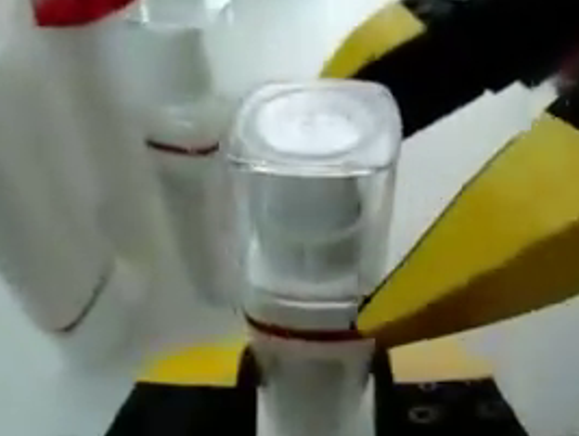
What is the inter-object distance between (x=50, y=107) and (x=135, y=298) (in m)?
0.10

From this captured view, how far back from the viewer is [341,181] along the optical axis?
0.214 feet

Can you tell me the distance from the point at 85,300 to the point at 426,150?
0.695 feet

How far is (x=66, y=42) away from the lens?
0.409ft

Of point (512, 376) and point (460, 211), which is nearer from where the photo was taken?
point (460, 211)

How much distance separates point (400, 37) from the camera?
0.10 meters

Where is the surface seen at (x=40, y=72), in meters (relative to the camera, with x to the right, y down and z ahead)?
(-0.073, -0.039, 0.114)

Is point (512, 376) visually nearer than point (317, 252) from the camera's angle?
No

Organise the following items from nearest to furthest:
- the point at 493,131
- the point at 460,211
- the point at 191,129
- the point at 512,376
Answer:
1. the point at 460,211
2. the point at 191,129
3. the point at 512,376
4. the point at 493,131

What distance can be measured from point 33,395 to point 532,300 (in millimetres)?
179

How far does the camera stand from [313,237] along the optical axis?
7.0 cm

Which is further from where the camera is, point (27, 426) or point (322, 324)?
point (27, 426)

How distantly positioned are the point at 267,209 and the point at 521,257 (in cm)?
3.7

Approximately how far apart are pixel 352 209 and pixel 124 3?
11.4cm

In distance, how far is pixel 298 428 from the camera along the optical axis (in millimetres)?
110

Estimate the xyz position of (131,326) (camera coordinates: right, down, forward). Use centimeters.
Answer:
(-6.7, 4.8, 18.6)

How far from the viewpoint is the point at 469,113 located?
304 millimetres

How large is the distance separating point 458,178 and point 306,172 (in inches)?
8.26

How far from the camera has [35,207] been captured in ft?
0.38

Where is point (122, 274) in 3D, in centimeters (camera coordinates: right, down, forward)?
(-7.0, 2.5, 18.6)

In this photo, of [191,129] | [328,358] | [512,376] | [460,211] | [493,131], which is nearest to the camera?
[460,211]

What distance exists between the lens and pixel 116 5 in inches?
5.11

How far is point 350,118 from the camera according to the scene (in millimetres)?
74
